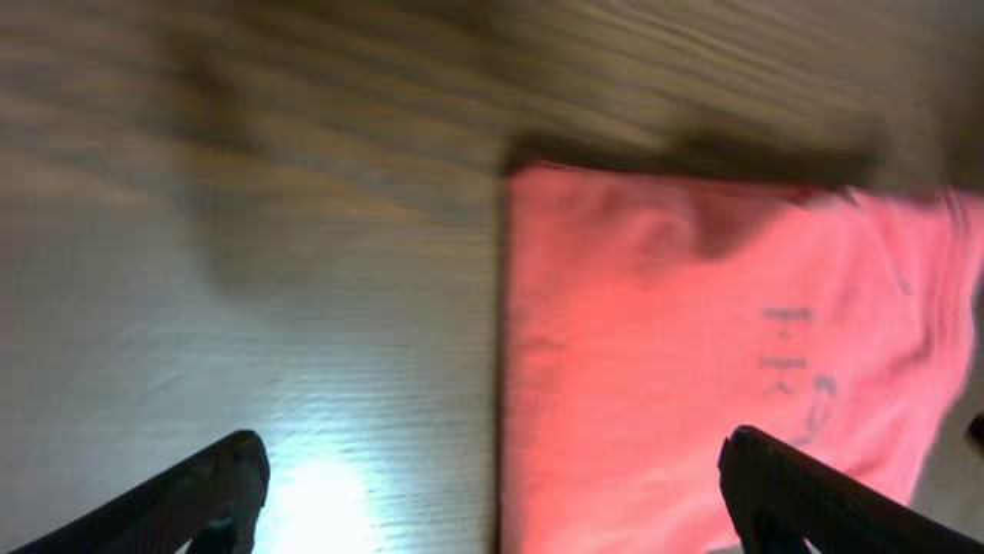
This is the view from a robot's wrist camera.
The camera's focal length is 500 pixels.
(1) Distance the end effector must still advance to draw even with the fabric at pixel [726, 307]?
Solution: Looking down the gripper's axis, the fingertips are behind the fabric by 13.9cm.
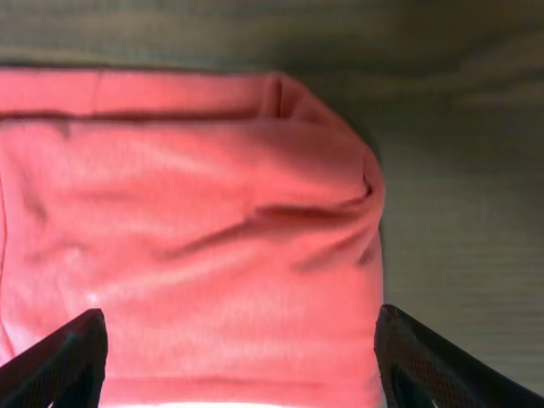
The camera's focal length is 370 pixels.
(2) Distance the end effector must still advance to draw even with the fabric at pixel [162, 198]?
Solution: Looking down the gripper's axis, the fingertips are behind the fabric by 11.0cm.
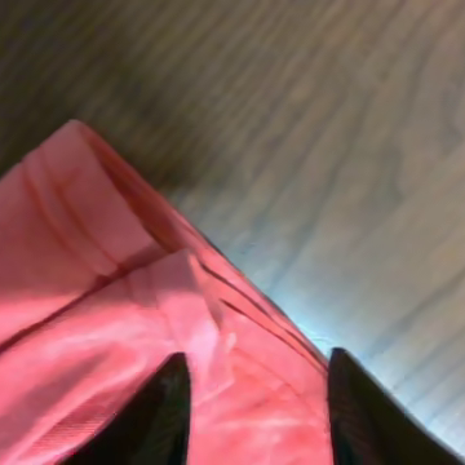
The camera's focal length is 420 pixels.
(3) Distance the end effector must still advance to draw even with the cloth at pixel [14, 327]?
Solution: Looking down the gripper's axis, the fingertips are behind the cloth by 3.6cm.
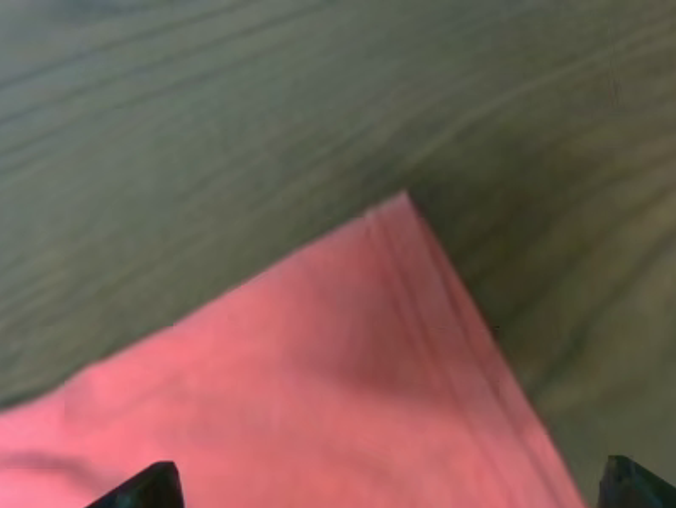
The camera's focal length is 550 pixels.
(4) Distance the end effector must still advance to draw even with the fabric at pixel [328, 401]?
Solution: Looking down the gripper's axis, the fingertips are behind the fabric by 9.5cm.
